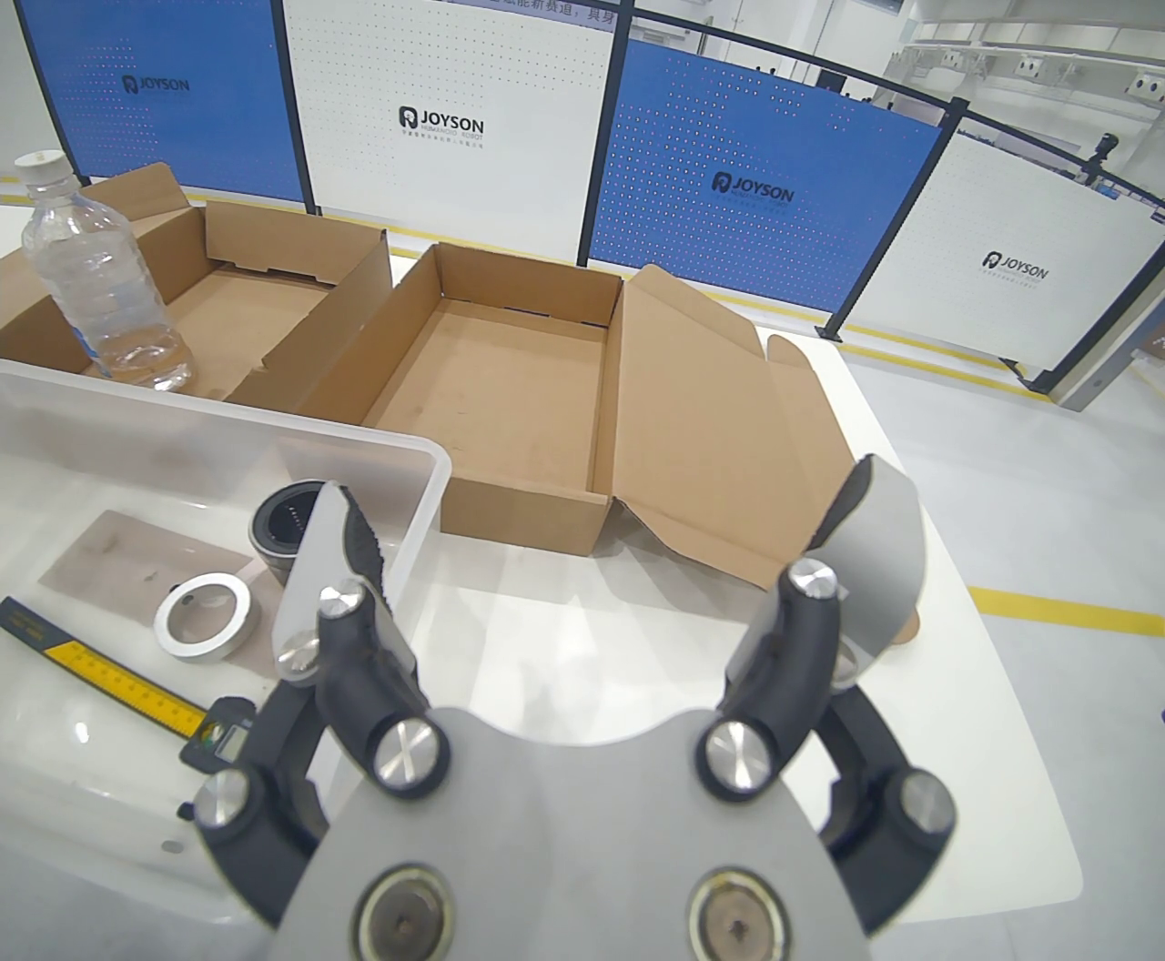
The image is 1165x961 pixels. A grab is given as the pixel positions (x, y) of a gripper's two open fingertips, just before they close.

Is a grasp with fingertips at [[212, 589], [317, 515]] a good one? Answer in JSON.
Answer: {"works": false, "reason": "finger_hits_object"}

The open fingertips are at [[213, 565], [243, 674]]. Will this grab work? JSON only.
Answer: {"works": true}

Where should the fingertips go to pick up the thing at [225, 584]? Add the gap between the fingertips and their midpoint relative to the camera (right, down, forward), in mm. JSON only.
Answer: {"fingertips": [[157, 673], [264, 576]], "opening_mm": 70, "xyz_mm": [-213, 92, 240]}

